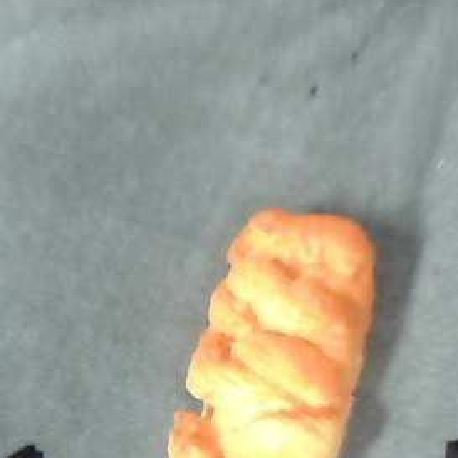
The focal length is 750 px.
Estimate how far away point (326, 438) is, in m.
0.25
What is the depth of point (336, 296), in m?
0.26
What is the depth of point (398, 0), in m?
0.32
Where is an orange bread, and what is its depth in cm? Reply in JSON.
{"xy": [274, 371], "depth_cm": 25.0}
